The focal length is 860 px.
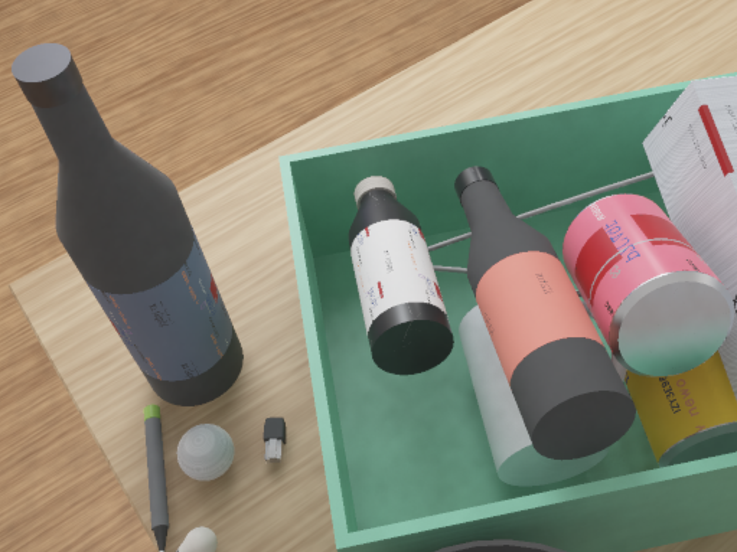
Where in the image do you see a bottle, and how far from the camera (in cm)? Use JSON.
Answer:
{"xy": [131, 241], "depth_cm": 50.7}

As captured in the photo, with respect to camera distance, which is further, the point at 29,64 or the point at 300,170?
the point at 300,170

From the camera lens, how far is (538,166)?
684 mm

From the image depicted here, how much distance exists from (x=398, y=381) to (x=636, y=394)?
0.18 metres

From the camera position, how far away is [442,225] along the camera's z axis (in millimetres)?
723

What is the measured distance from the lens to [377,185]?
621 mm

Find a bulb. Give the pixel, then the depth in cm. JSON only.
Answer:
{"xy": [193, 549], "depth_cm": 57.1}

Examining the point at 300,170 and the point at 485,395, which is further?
the point at 300,170

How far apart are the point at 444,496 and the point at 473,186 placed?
8.64 inches

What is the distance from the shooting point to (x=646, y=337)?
489 millimetres

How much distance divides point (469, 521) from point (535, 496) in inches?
1.54

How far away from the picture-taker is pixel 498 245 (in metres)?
0.54

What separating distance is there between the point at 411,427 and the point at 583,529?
0.523 feet

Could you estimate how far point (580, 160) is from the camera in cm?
68.6

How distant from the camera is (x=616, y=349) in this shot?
493 millimetres

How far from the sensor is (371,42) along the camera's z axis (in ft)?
6.72

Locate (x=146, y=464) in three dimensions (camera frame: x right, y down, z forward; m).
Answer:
(-0.163, 0.139, 0.633)

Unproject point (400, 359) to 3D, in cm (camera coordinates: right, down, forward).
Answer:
(2.0, 5.2, 53.6)
